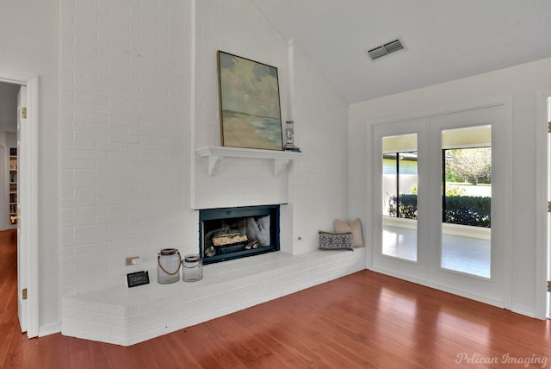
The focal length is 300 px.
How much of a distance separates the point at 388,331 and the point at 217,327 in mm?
1509

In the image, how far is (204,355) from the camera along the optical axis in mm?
2293

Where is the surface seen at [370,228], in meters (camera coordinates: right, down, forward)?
(1.37, 0.64, 4.36)

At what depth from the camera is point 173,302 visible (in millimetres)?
2643

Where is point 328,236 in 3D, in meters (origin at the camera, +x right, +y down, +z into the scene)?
(0.73, 0.71, 4.16)

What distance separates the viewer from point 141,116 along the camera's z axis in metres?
2.92

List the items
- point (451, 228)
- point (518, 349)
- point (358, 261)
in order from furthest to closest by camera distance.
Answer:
point (358, 261), point (451, 228), point (518, 349)

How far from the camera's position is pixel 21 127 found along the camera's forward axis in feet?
8.15

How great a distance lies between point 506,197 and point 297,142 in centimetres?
236

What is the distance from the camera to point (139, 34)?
9.55 ft

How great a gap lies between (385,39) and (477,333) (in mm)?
3005

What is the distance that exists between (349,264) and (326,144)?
170 centimetres

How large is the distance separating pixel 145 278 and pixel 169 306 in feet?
1.34

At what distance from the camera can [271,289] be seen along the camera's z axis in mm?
3326

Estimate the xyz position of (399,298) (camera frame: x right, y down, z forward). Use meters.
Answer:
(1.36, 1.26, 3.35)

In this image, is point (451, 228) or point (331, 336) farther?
point (451, 228)

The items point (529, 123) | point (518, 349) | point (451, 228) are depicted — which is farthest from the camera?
point (451, 228)

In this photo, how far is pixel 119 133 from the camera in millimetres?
2799

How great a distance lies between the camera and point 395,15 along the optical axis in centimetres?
303

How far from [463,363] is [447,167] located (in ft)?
6.96

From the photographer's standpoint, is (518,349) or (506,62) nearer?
(518,349)

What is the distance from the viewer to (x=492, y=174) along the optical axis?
10.5 ft

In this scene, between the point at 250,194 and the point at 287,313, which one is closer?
the point at 287,313
